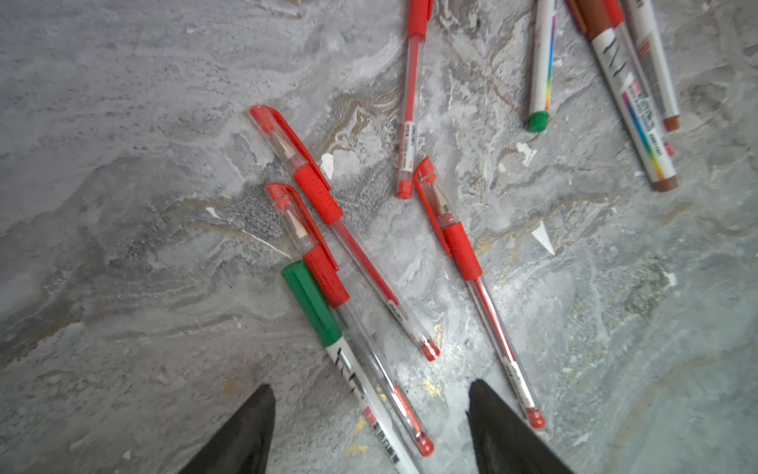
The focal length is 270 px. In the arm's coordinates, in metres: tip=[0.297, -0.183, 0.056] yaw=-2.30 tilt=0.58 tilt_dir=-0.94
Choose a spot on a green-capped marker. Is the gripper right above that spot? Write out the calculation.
Green-capped marker: pixel (356, 381)
Spot straight below the gripper: (361, 355)
Error right in the picture ~ -0.003 m
Error up in the picture ~ -0.009 m
Picture right, in the arm's axes = (cos(yaw), sin(yaw)) = (cos(-2.30), sin(-2.30)) = (-0.666, -0.746)
Picture up, in the arm's axes = (-sin(yaw), cos(yaw)) = (0.746, -0.666)
Move = error right * picture right + error up * picture up = -0.003 * (-0.666, -0.746) + (-0.009) * (0.746, -0.666) = (-0.005, 0.008) m
New position = tip + move = (0.297, -0.183) + (-0.005, 0.008) = (0.292, -0.175) m
Distance to move = sqrt((-0.005)**2 + 0.008**2) = 0.009 m
Lined up (within 0.02 m)? 0.009 < 0.02, so yes
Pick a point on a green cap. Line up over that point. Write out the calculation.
Green cap: pixel (312, 303)
Spot straight below the gripper: (361, 355)
Error right in the picture ~ -0.024 m
Error up in the picture ~ 0.027 m
Picture right, in the arm's axes = (cos(yaw), sin(yaw)) = (cos(-2.30), sin(-2.30)) = (-0.666, -0.746)
Picture up, in the arm's axes = (-sin(yaw), cos(yaw)) = (0.746, -0.666)
Move = error right * picture right + error up * picture up = -0.024 * (-0.666, -0.746) + 0.027 * (0.746, -0.666) = (0.036, 0.000) m
New position = tip + move = (0.297, -0.183) + (0.036, 0.000) = (0.333, -0.183) m
Distance to move = sqrt(0.036**2 + 0.000**2) = 0.036 m
Lined up to begin with (within 0.02 m)? 0.036 >= 0.02, so no
